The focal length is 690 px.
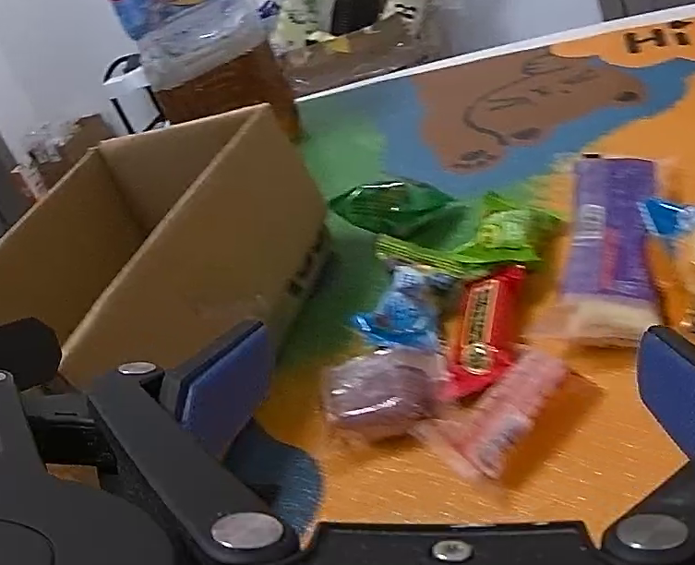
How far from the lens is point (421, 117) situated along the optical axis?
506 mm

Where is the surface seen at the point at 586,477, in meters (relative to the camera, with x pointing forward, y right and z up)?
(0.232, 0.083, -0.073)

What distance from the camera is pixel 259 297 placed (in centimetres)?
33.1

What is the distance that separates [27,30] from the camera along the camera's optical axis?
238.4cm

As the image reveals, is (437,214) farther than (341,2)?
No

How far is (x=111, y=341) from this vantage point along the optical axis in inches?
10.01

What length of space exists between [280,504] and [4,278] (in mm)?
209

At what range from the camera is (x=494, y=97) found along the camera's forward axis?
0.486 metres

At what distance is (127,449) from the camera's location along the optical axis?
7.8 cm

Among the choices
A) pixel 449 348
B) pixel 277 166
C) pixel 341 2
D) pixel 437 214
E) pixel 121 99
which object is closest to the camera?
pixel 449 348

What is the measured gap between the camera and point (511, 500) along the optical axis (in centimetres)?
23.9

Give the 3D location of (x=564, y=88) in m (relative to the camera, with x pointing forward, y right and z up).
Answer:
(0.455, 0.152, 0.135)

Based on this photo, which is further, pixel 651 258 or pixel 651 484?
pixel 651 258

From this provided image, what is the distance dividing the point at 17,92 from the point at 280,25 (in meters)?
1.550

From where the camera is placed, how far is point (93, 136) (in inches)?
99.03

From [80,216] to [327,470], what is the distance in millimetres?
240

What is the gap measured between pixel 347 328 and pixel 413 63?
148.1 cm

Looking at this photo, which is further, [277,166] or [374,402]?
[277,166]

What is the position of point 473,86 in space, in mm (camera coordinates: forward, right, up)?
(515, 97, 152)

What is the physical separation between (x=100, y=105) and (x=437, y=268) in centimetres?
251.3

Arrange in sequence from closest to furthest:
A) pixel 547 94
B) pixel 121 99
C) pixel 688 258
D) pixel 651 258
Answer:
1. pixel 688 258
2. pixel 651 258
3. pixel 547 94
4. pixel 121 99

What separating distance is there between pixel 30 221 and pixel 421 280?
0.779 feet

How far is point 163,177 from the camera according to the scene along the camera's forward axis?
1.386ft
